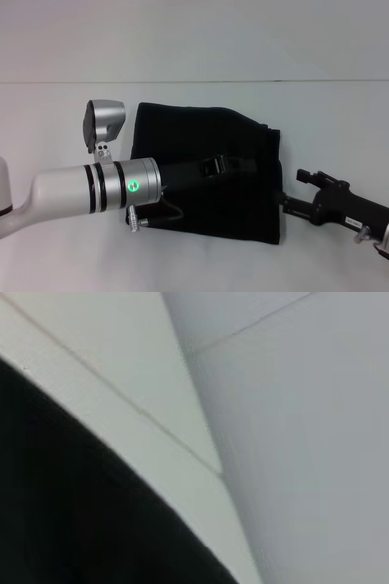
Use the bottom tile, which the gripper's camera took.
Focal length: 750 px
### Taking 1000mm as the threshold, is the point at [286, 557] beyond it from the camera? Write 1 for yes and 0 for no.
0

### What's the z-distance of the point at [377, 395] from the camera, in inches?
31.0in

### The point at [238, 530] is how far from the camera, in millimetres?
773mm

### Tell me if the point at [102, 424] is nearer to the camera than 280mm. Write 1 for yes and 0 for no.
0

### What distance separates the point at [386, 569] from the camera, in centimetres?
74.3cm

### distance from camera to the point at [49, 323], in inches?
19.1in

